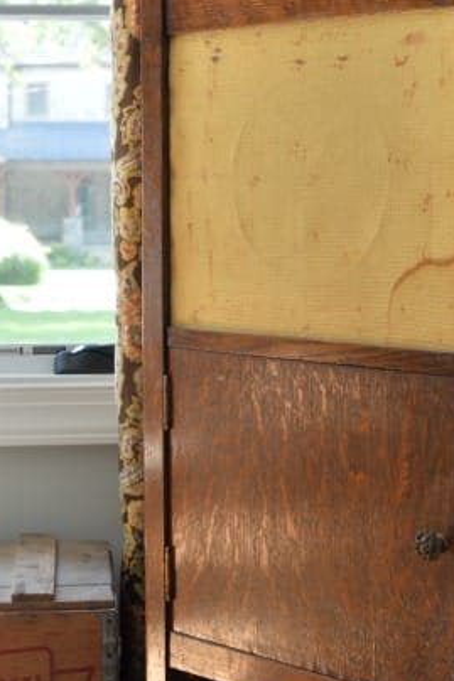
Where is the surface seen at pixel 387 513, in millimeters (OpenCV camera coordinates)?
(168, 180, 1536)

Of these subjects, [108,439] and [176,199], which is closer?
[176,199]

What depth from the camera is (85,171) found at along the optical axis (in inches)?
95.8

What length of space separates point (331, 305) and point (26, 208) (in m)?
1.00

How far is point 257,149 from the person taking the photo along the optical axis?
1.61 metres

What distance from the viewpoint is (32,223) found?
2433 mm

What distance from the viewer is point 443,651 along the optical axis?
1.51 meters

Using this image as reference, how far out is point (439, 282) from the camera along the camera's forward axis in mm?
1469

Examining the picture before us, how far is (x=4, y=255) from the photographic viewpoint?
2432 mm

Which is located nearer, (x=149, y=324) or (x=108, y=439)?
(x=149, y=324)

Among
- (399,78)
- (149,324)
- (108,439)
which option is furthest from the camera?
(108,439)

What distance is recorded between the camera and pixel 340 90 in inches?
60.1

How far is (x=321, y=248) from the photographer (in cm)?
156

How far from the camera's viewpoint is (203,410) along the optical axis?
1.69 m

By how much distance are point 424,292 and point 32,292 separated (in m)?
1.10

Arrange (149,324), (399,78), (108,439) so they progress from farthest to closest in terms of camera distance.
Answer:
(108,439) > (149,324) > (399,78)

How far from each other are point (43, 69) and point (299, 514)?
43.4 inches

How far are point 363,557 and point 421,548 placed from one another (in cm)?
8

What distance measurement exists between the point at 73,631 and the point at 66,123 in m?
0.87

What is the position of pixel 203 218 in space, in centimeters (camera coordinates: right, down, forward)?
(-3, -14, 168)

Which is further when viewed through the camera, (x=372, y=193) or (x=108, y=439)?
(x=108, y=439)

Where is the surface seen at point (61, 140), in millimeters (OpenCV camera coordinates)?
(-277, -336, 2425)

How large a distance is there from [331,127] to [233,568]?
52cm
